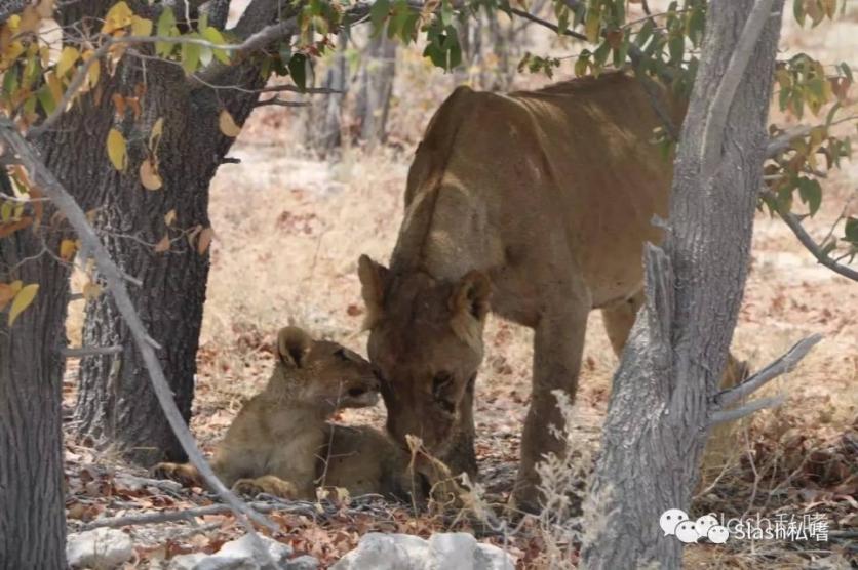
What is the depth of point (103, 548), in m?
9.312
